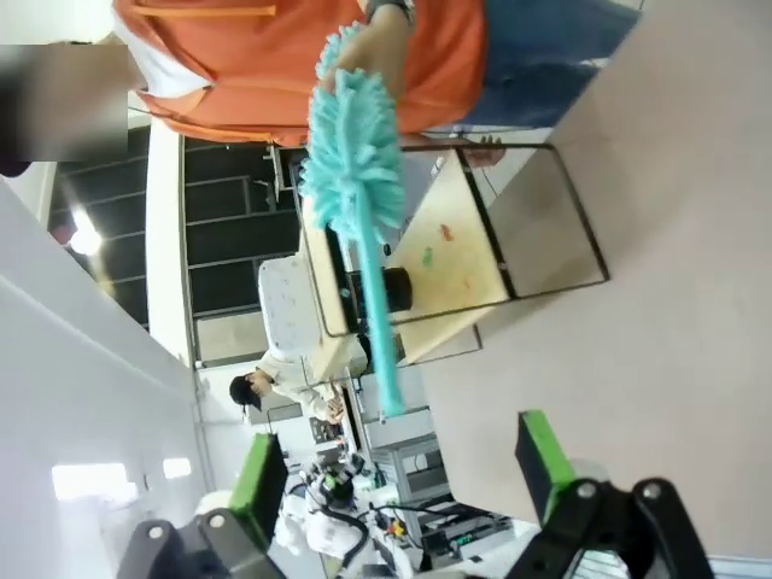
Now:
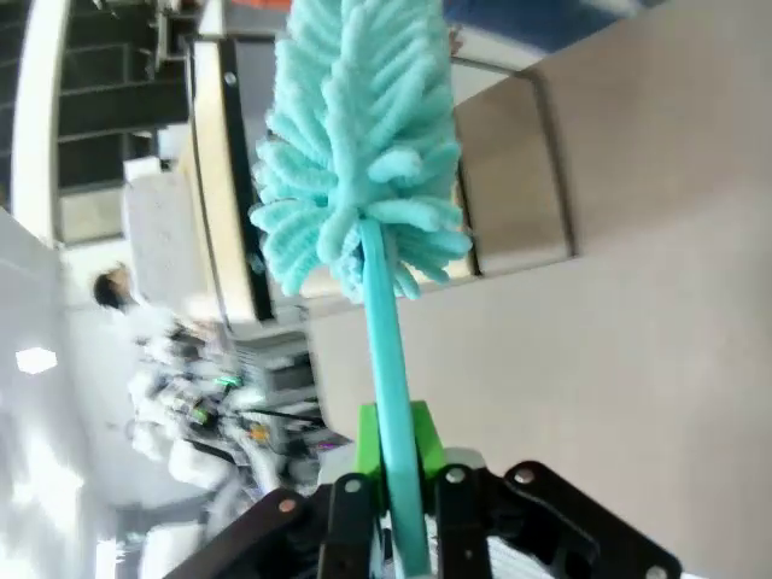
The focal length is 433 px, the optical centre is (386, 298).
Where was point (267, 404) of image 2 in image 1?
[404, 501]
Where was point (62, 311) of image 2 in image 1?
[201, 425]
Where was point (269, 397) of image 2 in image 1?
[407, 495]
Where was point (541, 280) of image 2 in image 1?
[590, 310]
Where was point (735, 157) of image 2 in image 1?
[695, 154]
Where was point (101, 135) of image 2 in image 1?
[231, 263]
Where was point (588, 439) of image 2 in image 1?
[651, 442]
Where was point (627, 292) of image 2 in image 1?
[651, 297]
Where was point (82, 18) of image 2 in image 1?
[198, 152]
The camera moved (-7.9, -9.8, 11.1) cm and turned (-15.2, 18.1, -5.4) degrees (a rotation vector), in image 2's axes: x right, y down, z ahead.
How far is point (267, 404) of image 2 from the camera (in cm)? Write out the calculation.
Match in image 1: (404, 501)
Lens distortion: too large to triangulate
Depth ~ 228.5 cm
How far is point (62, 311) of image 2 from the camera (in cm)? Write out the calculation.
Match in image 1: (201, 425)
Lens distortion: too large to triangulate
Depth ~ 447.4 cm
